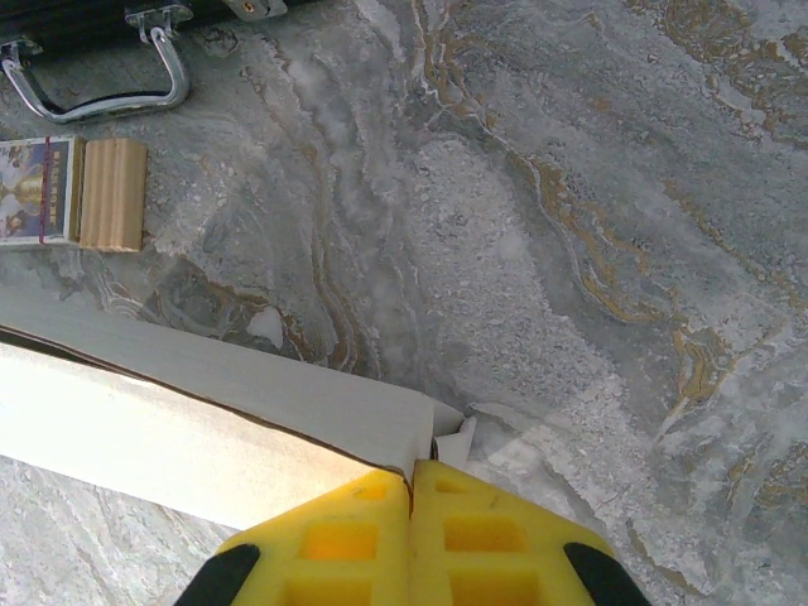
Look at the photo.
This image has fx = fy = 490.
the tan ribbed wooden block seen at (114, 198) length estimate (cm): 6.1
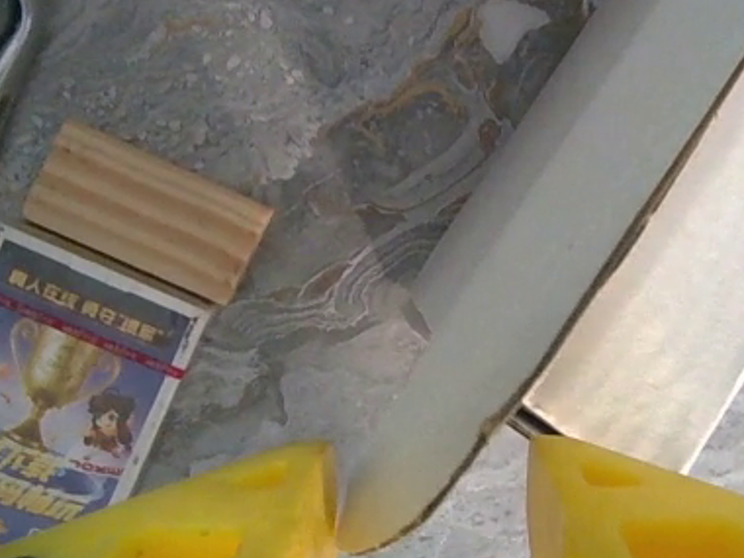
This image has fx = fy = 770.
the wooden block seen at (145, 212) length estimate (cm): 6.0
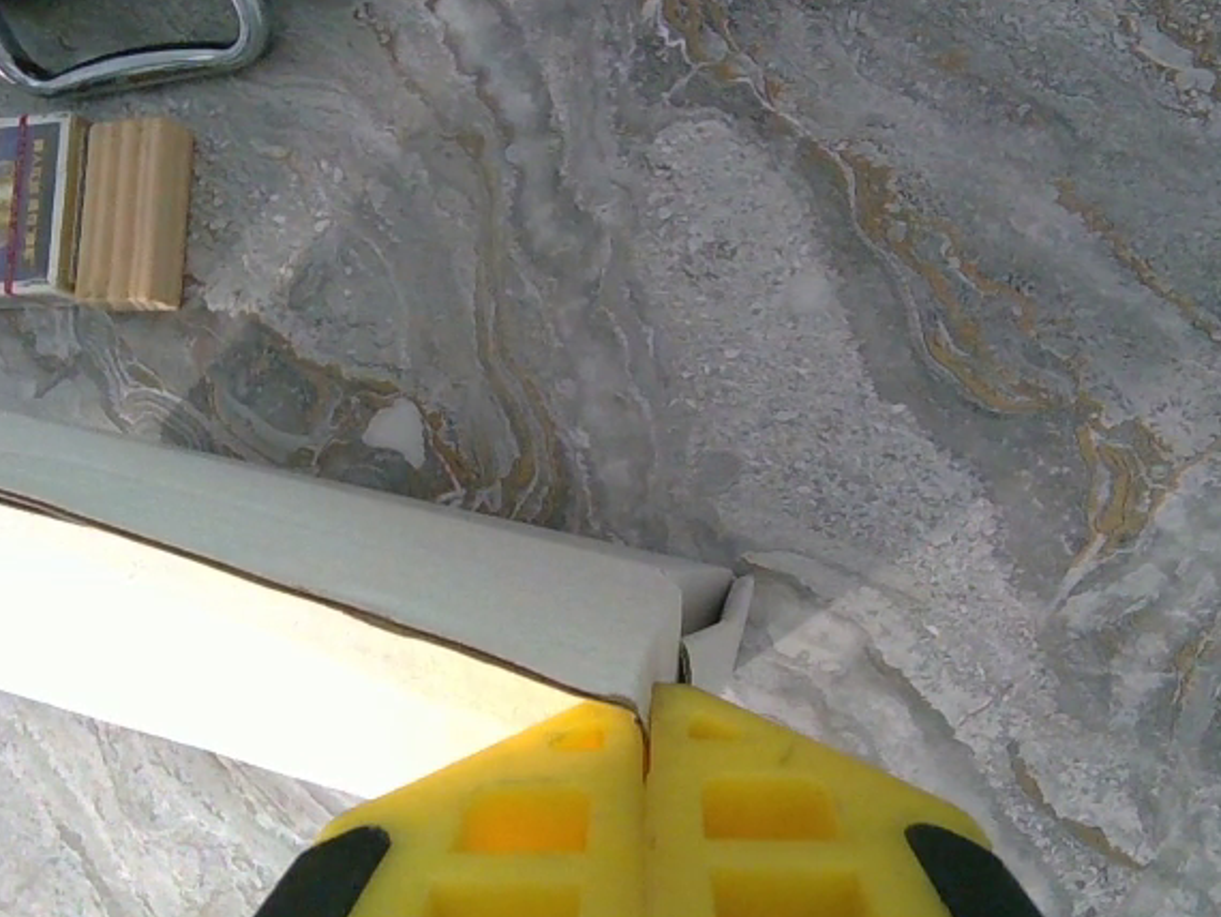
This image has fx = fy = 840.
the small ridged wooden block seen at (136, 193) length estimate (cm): 6.2
